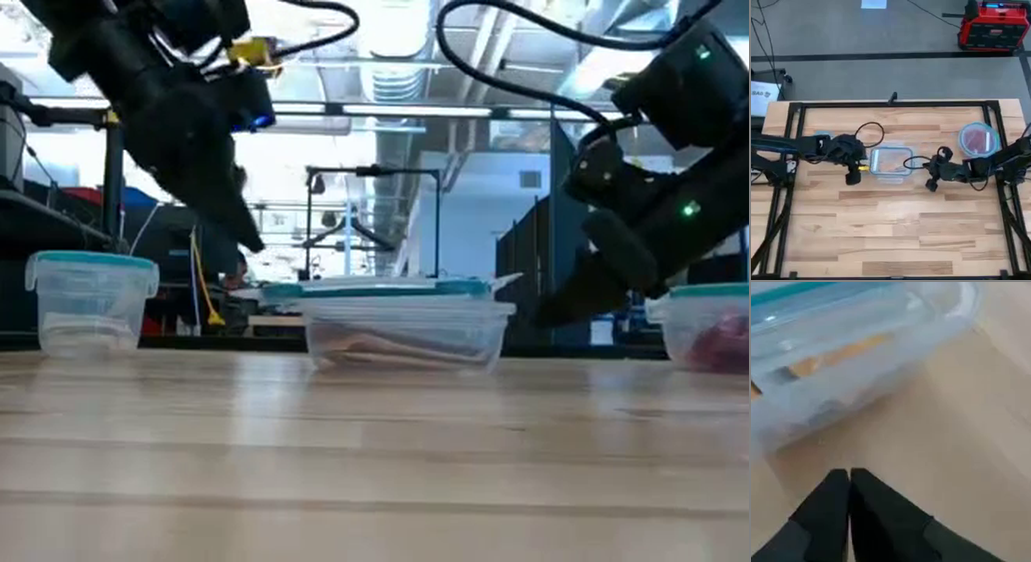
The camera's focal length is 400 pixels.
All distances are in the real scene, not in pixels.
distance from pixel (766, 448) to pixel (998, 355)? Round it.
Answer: approx. 12 cm
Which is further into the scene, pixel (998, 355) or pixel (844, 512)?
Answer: pixel (998, 355)
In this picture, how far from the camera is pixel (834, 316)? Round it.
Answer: approx. 17 cm
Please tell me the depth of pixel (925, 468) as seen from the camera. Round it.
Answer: approx. 16 cm
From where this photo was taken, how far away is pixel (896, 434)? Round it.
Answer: approx. 17 cm
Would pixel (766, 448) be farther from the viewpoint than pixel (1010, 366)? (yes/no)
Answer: no
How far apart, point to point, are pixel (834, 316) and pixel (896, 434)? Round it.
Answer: approx. 6 cm
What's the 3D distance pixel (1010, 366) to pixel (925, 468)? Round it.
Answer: approx. 7 cm
